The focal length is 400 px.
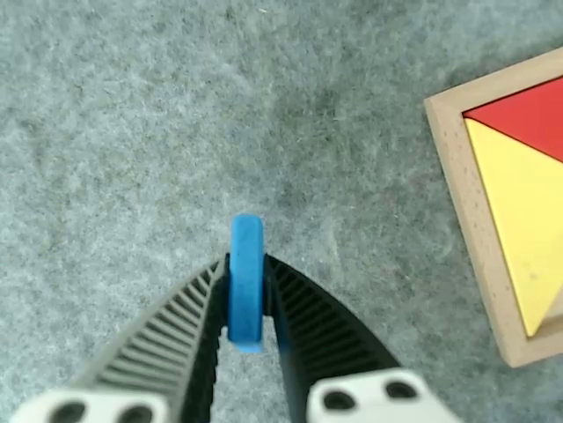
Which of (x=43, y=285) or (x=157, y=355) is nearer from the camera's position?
(x=157, y=355)

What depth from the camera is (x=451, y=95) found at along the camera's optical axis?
149 millimetres

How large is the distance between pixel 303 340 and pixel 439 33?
0.407 feet

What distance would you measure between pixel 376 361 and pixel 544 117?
0.398 ft

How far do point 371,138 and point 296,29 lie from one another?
50mm

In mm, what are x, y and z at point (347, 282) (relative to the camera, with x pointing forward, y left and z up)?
(163, -30, -30)

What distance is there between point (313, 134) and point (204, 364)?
0.096m

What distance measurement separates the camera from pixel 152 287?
165mm

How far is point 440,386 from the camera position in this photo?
172 mm

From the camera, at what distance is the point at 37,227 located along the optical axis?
16.1 centimetres

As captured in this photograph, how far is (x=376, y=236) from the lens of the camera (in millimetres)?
159

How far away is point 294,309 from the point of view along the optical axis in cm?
10.3

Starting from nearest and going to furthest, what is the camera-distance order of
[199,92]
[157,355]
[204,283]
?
[157,355]
[204,283]
[199,92]

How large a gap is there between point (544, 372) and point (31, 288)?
0.720 ft

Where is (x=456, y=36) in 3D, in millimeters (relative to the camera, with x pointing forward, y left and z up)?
(150, -68, 64)

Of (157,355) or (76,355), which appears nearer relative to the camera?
(157,355)

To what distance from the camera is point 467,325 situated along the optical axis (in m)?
0.166

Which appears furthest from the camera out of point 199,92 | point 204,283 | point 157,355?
point 199,92

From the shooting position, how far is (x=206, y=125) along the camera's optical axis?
0.155 meters

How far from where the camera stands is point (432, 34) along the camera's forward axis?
150mm

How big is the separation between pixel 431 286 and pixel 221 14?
0.134 metres

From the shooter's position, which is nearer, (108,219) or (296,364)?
(296,364)

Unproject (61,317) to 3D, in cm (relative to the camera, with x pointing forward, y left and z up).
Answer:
(16.8, 8.8, -4.6)
